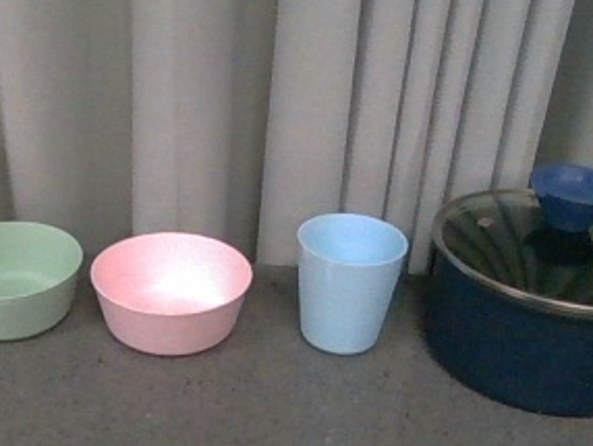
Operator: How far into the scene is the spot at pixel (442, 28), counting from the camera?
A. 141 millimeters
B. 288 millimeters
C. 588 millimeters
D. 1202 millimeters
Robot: C
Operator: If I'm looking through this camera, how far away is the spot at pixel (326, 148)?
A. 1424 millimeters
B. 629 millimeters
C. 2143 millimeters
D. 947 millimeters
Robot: B
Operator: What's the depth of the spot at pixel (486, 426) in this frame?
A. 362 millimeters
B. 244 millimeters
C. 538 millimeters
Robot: C
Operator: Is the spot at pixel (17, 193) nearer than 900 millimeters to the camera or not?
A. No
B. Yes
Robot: B
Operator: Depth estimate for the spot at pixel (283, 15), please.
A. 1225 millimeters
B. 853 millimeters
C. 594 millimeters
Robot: C
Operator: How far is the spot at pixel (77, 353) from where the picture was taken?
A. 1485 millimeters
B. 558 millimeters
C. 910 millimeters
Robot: B
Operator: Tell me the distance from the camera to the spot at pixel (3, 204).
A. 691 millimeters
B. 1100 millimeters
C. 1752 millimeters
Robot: A
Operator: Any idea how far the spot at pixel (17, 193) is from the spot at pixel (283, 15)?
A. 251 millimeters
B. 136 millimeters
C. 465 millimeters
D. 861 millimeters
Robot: A
